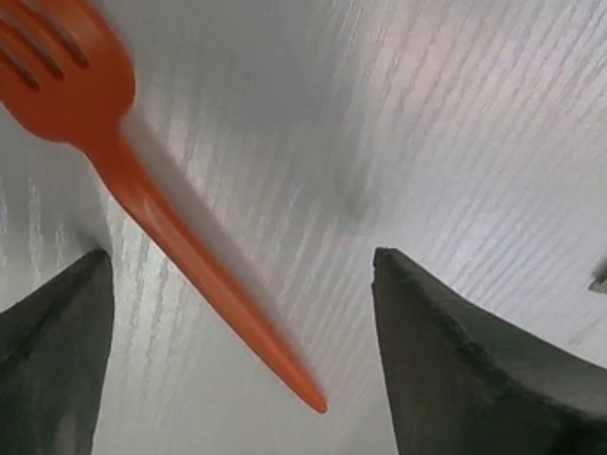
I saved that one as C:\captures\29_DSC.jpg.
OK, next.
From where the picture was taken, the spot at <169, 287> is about 0.160 metres away.
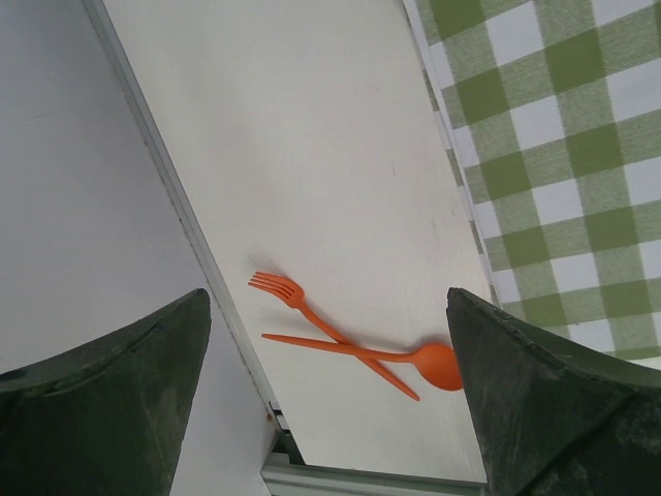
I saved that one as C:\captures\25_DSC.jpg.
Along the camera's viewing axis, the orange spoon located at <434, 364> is 0.328 metres out.
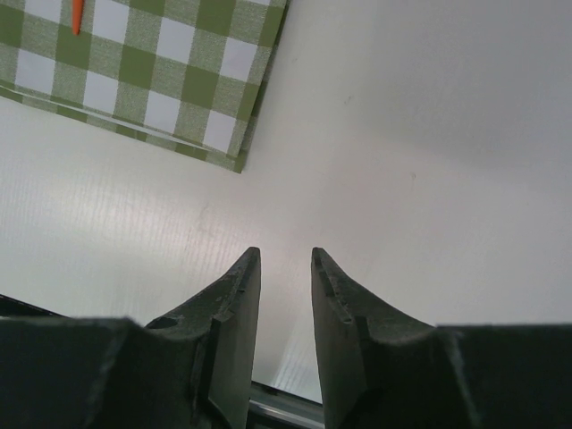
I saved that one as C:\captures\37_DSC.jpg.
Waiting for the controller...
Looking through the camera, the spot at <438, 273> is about 0.271 metres away.
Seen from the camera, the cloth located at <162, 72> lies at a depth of 0.249 metres.
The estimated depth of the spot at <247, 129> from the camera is 0.254 metres.
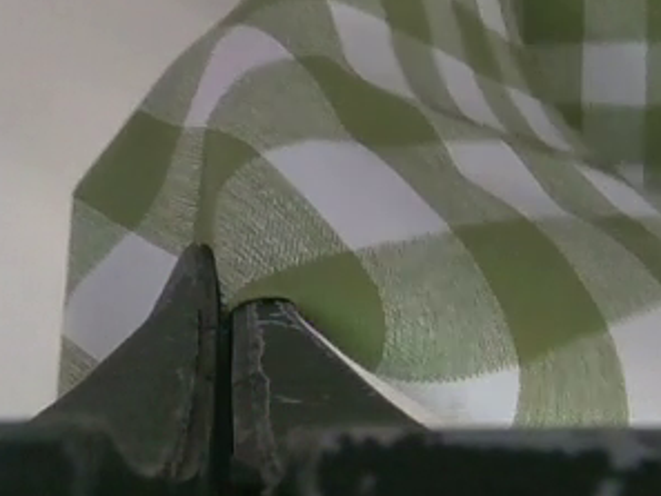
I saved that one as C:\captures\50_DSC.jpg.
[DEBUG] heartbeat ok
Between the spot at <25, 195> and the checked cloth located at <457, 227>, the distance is 0.371 metres.
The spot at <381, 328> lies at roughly 0.145 metres from the camera.
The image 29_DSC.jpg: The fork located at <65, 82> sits 0.109 metres from the camera.
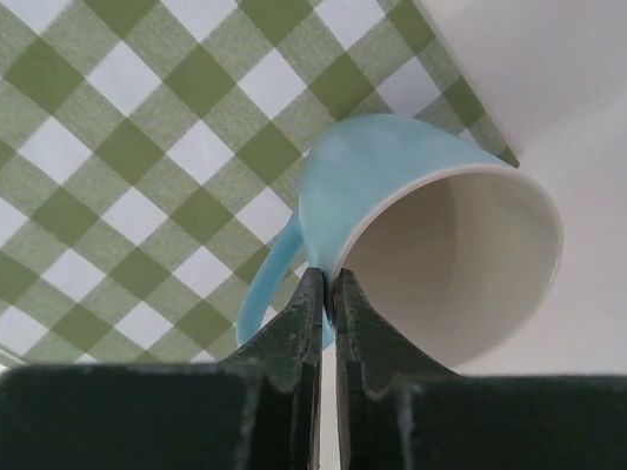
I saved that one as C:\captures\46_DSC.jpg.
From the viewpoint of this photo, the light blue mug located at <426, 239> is 0.213 metres away.
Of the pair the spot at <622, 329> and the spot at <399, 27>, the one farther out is the spot at <622, 329>.
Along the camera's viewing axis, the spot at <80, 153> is 0.229 metres out.
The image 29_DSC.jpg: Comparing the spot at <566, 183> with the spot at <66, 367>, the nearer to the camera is the spot at <66, 367>.
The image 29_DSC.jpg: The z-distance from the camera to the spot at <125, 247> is 0.147 metres.
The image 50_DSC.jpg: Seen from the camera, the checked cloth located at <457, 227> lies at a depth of 0.170 metres.
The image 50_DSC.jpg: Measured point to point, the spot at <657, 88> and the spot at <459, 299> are 0.238 metres apart.
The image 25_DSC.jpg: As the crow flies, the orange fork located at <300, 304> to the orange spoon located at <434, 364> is 0.122 metres.
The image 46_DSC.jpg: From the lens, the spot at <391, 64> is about 0.227 metres away.
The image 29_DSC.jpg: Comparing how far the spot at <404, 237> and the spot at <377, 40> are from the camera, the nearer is the spot at <377, 40>.
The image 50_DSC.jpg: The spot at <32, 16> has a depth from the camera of 0.462 metres.
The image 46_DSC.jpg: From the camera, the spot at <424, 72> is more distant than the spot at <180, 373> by 0.196 metres.
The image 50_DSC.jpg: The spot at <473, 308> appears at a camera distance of 0.157 metres.
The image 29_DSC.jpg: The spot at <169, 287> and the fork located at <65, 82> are 0.065 metres apart.
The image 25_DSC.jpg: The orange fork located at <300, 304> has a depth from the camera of 0.347 metres.
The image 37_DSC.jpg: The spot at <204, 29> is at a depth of 0.238 metres.
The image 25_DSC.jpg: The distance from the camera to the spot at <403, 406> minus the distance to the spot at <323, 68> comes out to 0.101 metres.
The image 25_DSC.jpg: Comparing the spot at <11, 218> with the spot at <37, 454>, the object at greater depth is the spot at <11, 218>.
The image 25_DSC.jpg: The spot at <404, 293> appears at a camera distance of 0.311 metres.
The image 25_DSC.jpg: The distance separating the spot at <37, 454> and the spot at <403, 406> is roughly 0.337 metres.
